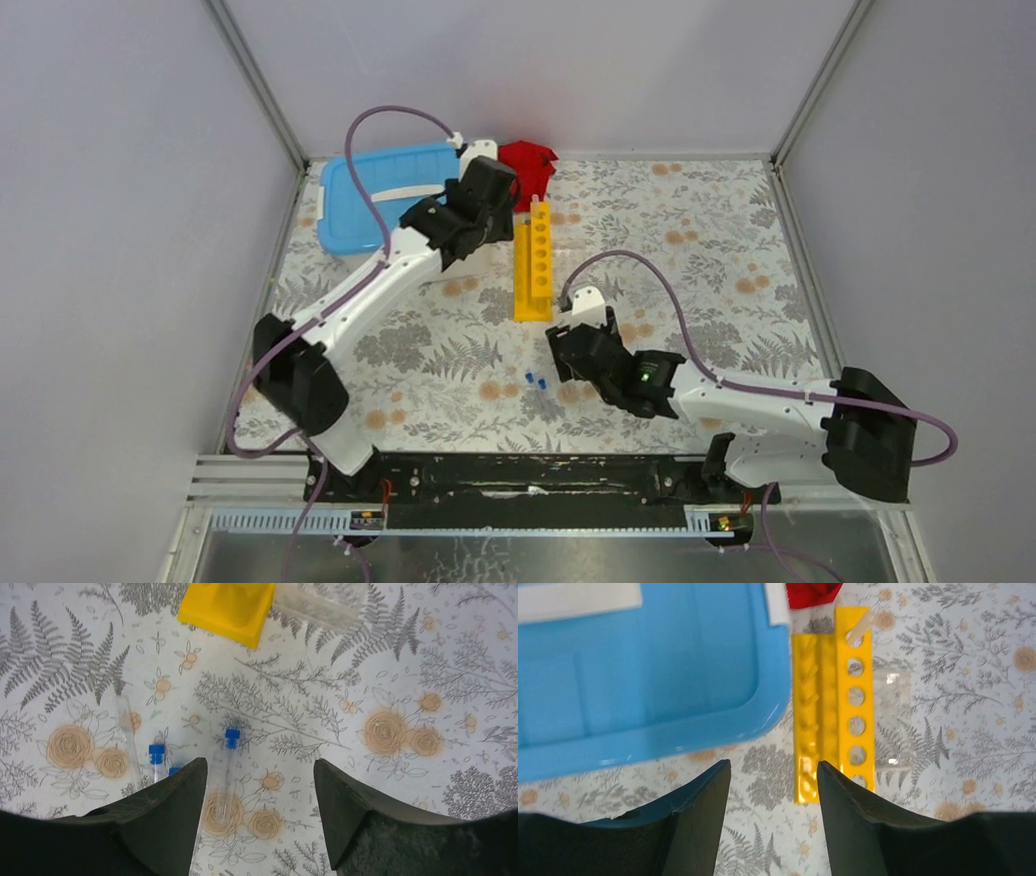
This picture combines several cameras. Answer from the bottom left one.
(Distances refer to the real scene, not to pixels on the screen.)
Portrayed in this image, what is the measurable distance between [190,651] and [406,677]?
21.1 cm

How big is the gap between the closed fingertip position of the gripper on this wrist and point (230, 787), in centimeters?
9.9

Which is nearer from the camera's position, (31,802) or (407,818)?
(407,818)

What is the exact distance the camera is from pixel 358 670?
0.26 meters

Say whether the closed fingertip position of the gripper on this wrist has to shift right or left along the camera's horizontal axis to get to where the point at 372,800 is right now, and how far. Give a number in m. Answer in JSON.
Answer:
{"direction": "right", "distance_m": 0.037}

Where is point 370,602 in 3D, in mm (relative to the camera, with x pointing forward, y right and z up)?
(263, 109, 131)

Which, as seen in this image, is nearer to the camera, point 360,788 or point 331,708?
point 360,788

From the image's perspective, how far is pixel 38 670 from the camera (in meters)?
0.24

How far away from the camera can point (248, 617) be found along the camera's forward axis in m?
0.24

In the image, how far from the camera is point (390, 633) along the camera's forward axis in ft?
0.86

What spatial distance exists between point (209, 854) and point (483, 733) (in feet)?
0.94

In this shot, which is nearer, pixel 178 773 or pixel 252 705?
pixel 178 773

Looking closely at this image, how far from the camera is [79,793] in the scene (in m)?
0.23

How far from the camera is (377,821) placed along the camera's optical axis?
68mm

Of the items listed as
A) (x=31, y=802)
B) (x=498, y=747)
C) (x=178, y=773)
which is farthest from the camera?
(x=498, y=747)

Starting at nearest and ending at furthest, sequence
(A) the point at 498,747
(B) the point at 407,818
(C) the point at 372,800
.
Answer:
(B) the point at 407,818
(C) the point at 372,800
(A) the point at 498,747

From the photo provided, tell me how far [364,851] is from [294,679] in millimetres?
195

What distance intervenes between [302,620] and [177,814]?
0.731 ft

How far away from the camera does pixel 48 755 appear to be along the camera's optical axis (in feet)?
0.76

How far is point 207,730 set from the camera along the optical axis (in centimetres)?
24.3

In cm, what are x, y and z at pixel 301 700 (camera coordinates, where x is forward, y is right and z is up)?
(25.0, 3.8, 3.0)

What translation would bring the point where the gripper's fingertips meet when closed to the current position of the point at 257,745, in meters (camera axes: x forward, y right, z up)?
(0.095, -0.003, 0.007)

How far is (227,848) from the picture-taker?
23.5 cm

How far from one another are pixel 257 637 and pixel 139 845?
0.711ft

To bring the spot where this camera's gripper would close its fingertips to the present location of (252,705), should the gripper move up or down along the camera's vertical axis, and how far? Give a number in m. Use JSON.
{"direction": "up", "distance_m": 0.044}

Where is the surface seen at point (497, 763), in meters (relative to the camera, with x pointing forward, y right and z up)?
(0.257, 0.232, -0.031)

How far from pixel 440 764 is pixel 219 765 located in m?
0.21
